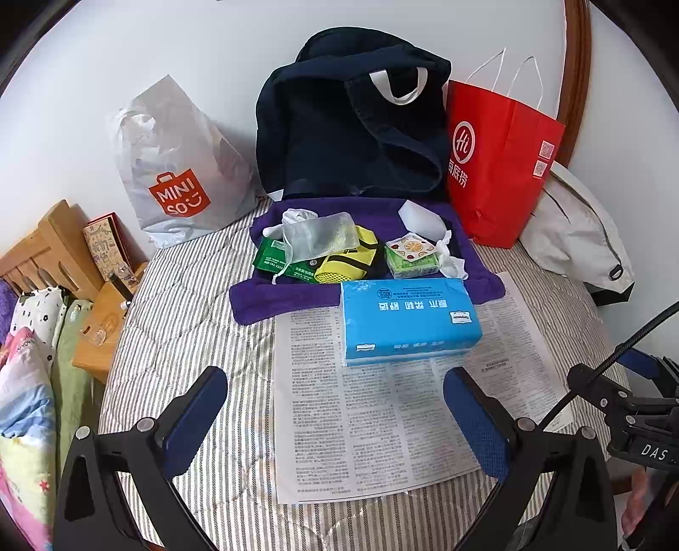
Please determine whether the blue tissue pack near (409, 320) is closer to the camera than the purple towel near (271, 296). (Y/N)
Y

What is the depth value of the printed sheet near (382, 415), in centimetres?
25.5 centimetres

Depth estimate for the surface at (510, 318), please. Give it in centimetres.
32.5 centimetres

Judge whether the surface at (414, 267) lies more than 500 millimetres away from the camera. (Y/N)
N

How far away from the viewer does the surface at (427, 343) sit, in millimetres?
255 millimetres

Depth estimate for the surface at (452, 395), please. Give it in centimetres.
9.7 centimetres

